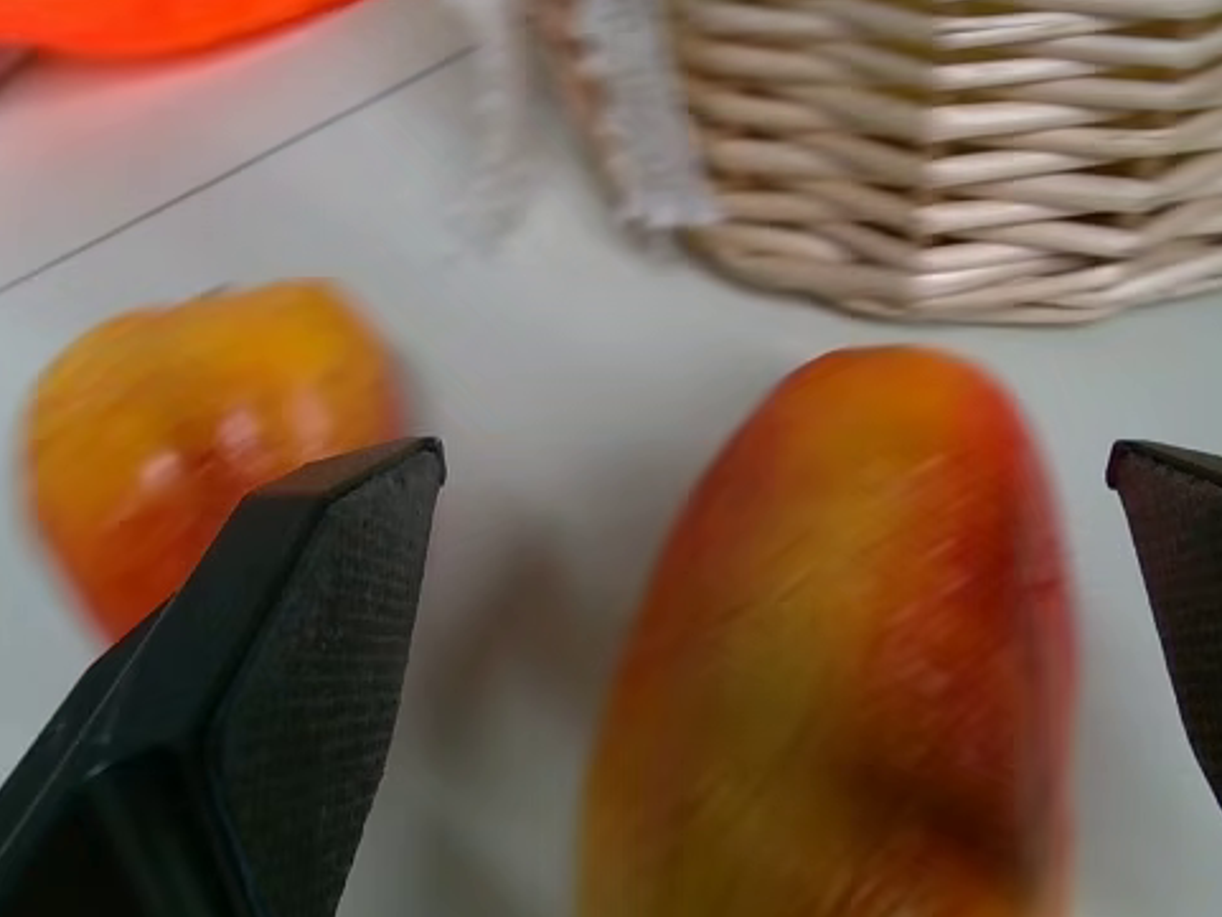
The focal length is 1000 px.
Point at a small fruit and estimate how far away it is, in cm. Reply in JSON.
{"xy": [194, 425], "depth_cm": 14.1}
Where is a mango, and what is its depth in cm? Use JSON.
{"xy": [854, 679], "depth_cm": 9.9}
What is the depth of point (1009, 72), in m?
0.148
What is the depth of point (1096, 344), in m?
0.186
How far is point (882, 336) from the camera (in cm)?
19.3
